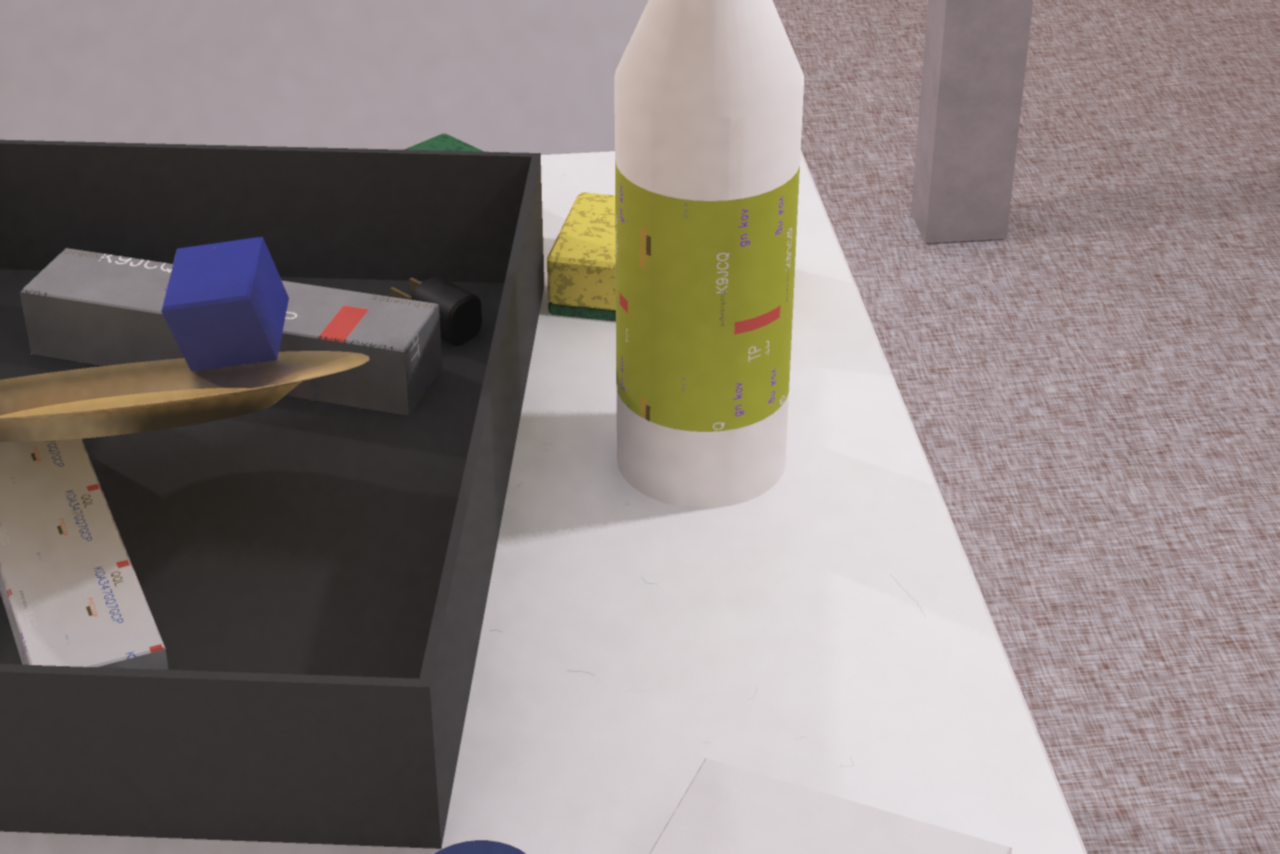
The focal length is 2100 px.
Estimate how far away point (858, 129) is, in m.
2.840
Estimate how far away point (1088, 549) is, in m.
2.056
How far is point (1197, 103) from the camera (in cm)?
290.9
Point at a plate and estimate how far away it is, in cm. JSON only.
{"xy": [152, 389], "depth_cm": 90.6}
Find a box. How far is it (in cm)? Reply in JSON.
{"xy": [68, 564], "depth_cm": 81.2}
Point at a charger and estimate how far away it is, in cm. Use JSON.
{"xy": [452, 308], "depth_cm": 100.3}
